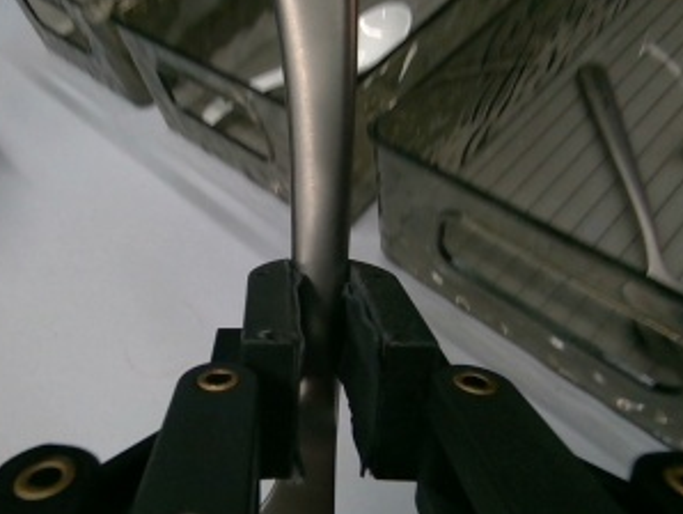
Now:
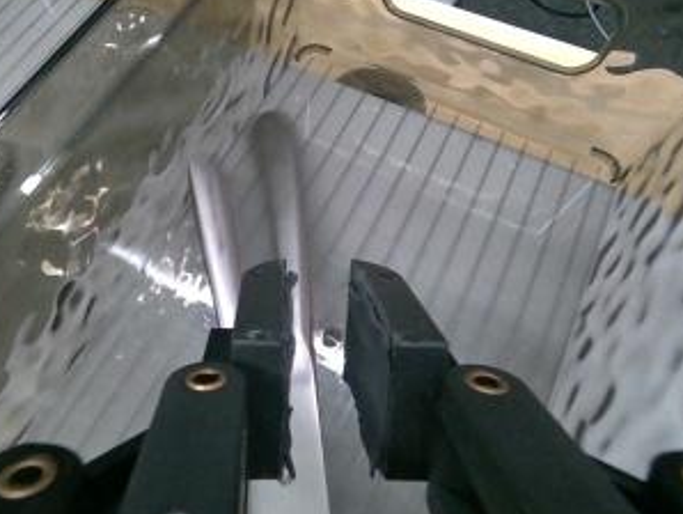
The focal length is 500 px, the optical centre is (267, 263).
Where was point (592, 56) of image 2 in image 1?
out of view
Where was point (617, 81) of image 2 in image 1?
out of view
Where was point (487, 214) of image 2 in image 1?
out of view
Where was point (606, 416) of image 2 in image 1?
out of view
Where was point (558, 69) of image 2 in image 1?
out of view
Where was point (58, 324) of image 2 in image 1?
[488, 107]
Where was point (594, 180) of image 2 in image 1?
out of view
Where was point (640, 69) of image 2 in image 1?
out of view
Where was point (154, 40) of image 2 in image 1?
out of view
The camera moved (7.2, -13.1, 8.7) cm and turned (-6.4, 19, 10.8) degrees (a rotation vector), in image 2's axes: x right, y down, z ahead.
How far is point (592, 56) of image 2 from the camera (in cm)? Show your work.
Same point in image 1: out of view, so can't triangulate
Depth ≈ 17.6 cm
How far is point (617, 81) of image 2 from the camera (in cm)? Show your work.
Same point in image 1: out of view, so can't triangulate
Depth ≈ 17.7 cm
